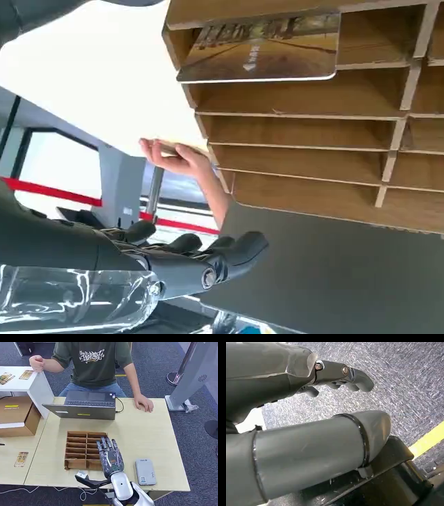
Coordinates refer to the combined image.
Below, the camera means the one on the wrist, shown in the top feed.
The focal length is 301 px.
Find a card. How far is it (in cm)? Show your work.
Position in the image: (264, 47)
Opposite edges: (190, 49), (337, 45)
Size in the image = √((337 - 190)² + (49 - 45)²) = 147 px
Actual size ≈ 5.4 cm
Distance from the camera = focal length × actual size / size in the image = 301 × 5.4 / 147 = 11.1 cm
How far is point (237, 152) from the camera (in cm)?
20.4
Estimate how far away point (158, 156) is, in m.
0.61
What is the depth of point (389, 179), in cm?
16.5
